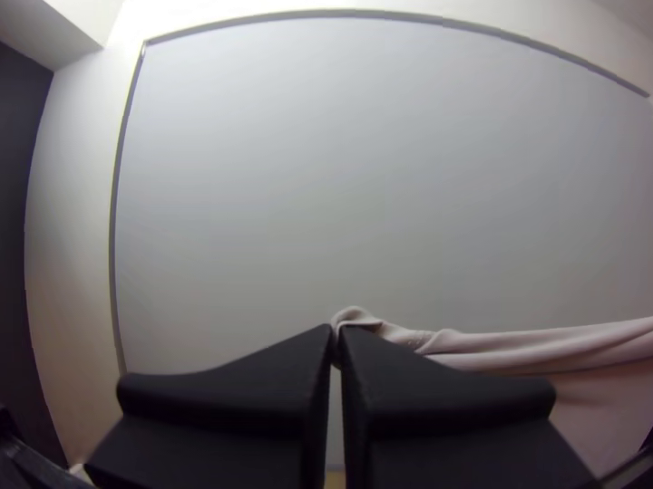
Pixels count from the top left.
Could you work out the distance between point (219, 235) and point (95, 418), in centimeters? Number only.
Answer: 91.3
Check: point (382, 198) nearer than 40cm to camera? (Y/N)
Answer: N
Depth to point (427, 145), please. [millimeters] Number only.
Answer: 673
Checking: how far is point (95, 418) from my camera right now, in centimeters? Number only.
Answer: 79.8
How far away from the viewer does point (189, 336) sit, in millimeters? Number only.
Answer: 739
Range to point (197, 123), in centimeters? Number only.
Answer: 74.4
